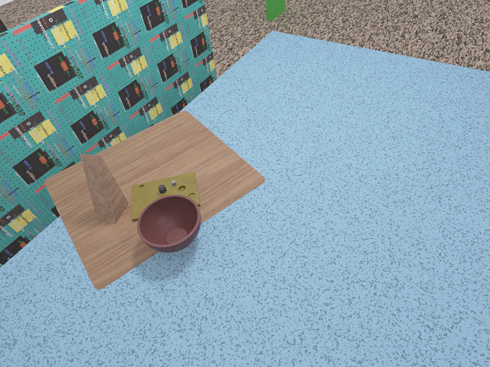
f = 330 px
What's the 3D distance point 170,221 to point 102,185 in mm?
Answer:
157
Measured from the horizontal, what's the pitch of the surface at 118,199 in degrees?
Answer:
90
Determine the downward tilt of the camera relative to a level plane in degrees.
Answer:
49
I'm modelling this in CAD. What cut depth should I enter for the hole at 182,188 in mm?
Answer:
7
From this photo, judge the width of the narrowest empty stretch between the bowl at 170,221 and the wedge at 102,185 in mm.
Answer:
89
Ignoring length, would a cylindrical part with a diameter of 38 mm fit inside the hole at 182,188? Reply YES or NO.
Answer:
NO
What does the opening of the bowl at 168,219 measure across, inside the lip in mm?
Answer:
113
